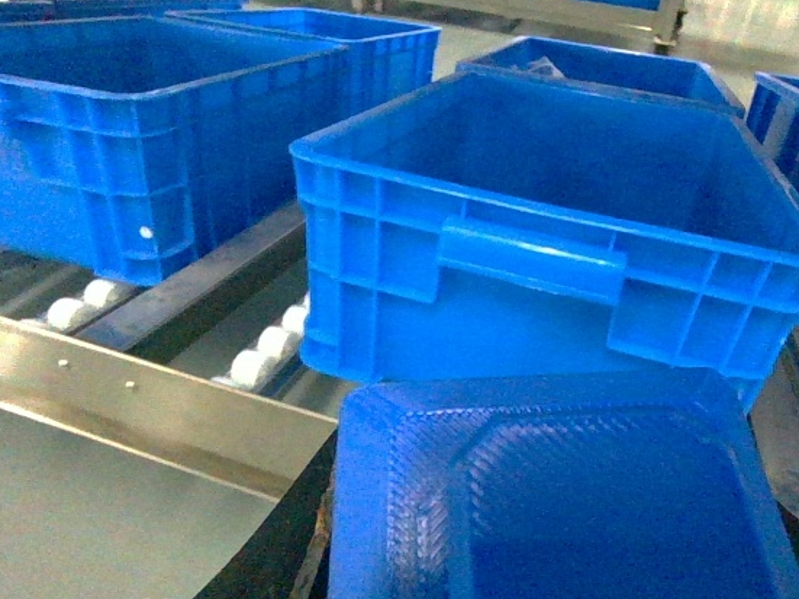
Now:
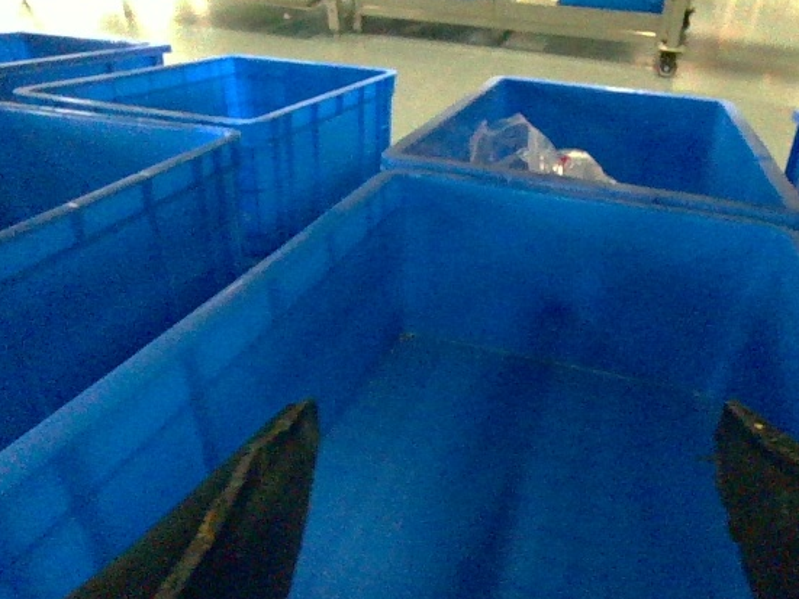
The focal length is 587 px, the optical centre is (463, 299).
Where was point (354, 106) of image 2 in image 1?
[412, 49]
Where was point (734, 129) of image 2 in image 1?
[707, 79]
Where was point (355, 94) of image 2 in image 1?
[413, 40]
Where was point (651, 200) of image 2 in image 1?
[642, 98]
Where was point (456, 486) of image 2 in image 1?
hidden
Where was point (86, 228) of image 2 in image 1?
[274, 83]
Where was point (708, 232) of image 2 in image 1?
[679, 117]
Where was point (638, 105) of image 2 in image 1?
[635, 61]
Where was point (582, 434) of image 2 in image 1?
hidden
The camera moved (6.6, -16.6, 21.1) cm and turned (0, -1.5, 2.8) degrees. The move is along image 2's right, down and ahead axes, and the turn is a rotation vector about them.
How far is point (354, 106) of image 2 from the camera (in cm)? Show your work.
Match in image 1: (412, 49)
Lens distortion: small
Corrected for the turn = (412, 49) rotated by (0, 1.5, -2.8) degrees = (415, 52)
Shift in x = 415 - 354 = 61 px
Pixels from centre = 415 - 463 = -48 px
Depth = (focal length * move right - pixels from centre * move ahead) / shift = (587 * 6.6 - (-48) * 21.1) / 61 = (3874.2 - (-1012.8)) / 61 = 4887 / 61 = 80.1 cm
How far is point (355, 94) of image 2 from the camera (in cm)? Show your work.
Match in image 1: (413, 40)
Lens distortion: small
Corrected for the turn = (413, 40) rotated by (0, 1.5, -2.8) degrees = (416, 43)
Shift in x = 416 - 355 = 61 px
Pixels from centre = 416 - 463 = -47 px
Depth = (focal length * move right - pixels from centre * move ahead) / shift = (587 * 6.6 - (-47) * 21.1) / 61 = (3874.2 - (-991.7)) / 61 = 4865.9 / 61 = 79.8 cm
